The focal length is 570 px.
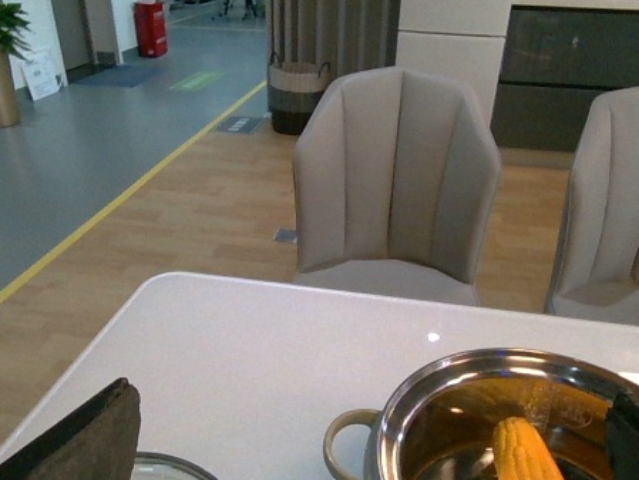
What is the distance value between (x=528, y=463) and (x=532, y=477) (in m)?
0.013

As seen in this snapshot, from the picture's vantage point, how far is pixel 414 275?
143.5cm

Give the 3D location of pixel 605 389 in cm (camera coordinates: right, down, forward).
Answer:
(22.2, 11.6, 43.1)

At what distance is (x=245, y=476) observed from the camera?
1.704ft

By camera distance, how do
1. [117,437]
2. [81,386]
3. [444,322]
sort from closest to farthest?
1. [117,437]
2. [81,386]
3. [444,322]

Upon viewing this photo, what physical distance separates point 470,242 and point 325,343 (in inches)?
29.67

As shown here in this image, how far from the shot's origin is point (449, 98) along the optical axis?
4.430 feet

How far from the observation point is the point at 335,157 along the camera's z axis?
1.390 metres

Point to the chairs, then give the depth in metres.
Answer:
(397,177), 1.444 metres

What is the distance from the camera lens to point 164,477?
50.7 cm

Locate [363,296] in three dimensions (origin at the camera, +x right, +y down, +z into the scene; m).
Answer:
(0.062, 0.081, 0.798)

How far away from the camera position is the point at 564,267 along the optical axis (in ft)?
4.397

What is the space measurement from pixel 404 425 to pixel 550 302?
108.6 centimetres

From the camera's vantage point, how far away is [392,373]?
2.156 feet

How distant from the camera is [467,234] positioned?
4.463ft

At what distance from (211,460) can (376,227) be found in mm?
1017

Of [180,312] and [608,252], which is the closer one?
[180,312]

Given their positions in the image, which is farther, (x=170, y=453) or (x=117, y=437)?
(x=170, y=453)
